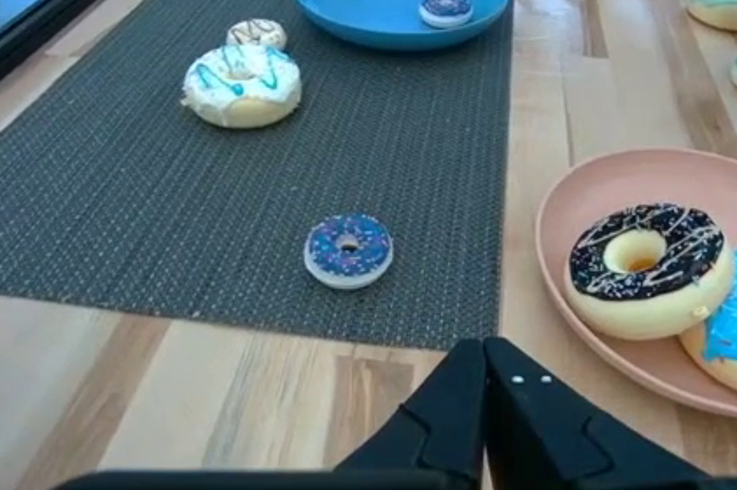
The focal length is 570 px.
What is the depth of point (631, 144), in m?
0.429
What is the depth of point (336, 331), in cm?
29.6
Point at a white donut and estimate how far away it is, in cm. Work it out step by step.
Location: (242, 86)
Edges: (184, 86), (300, 86)
Size in pixels = 300 - 184 = 116 px
Real size ≈ 8.1 cm
Distance = focal length × real size / size in pixels = 570 × 8.1 / 116 = 39.8 cm
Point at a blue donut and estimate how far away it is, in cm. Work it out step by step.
Location: (350, 242)
Edges: (308, 245), (391, 245)
Size in pixels = 391 - 308 = 83 px
Real size ≈ 4.5 cm
Distance = focal length × real size / size in pixels = 570 × 4.5 / 83 = 30.9 cm
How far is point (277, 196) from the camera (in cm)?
36.5
